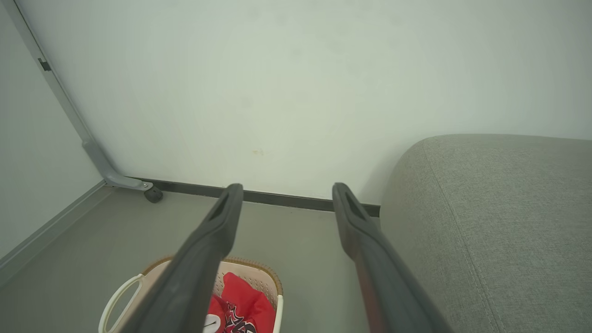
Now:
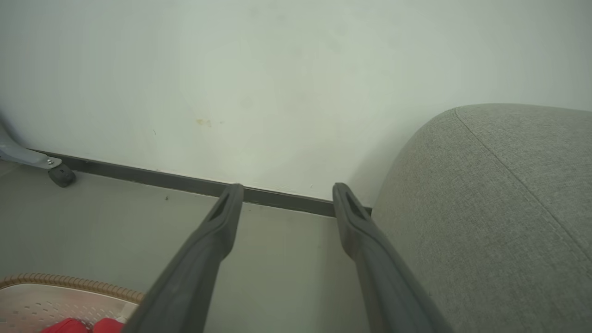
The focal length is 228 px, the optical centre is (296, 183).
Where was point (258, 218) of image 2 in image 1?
[298, 218]
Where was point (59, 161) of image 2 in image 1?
[151, 184]
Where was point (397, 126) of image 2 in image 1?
[392, 148]
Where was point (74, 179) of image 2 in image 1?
[161, 197]
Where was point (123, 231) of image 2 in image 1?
hidden
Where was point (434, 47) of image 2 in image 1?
[410, 100]
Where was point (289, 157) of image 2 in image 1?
[318, 172]
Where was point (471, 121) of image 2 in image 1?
[429, 151]
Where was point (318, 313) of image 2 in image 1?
[346, 278]
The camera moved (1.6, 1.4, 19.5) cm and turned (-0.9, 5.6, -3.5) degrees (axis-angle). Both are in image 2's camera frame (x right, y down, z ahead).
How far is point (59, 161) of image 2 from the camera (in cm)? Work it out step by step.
Same point in image 1: (151, 184)
Lens distortion: too large to triangulate
Depth by eye ≈ 57.7 cm
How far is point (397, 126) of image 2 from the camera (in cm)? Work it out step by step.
Same point in image 1: (392, 148)
Lens distortion: small
Corrected for the turn = (392, 148) rotated by (0.9, -5.6, 3.5) degrees = (369, 151)
Shift in x = 369 - 397 = -28 px
Pixels from centre = 369 - 296 = 73 px
Depth = (focal length · move right - pixels from centre · move ahead) / shift = (228 · 1.6 - 73 · 19.5) / (-28) = (364.8 - 1423.5) / (-28) = -1058.7 / (-28) = 37.8 cm
